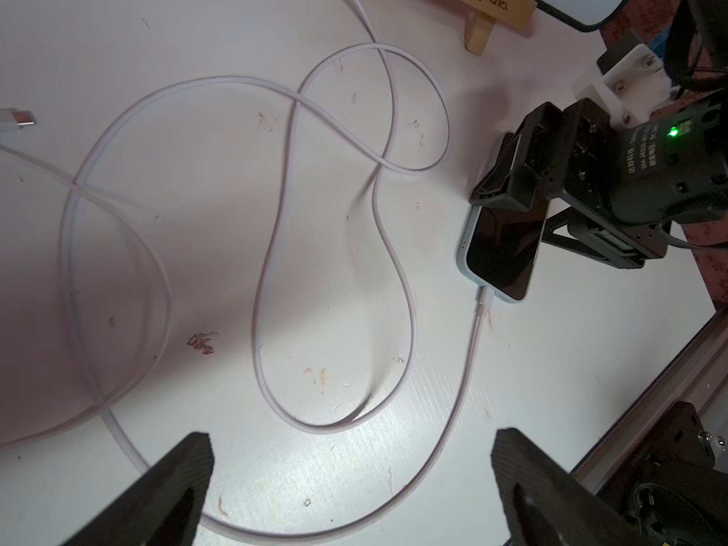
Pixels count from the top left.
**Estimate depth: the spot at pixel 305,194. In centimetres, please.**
Looks like 22.8 cm.

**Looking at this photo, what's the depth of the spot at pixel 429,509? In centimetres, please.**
About 22.9 cm from the camera.

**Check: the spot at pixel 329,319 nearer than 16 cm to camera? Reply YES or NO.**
NO

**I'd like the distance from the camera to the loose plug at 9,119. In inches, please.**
About 6.6 in.

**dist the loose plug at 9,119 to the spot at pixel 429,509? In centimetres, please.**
Looks like 35.7 cm.

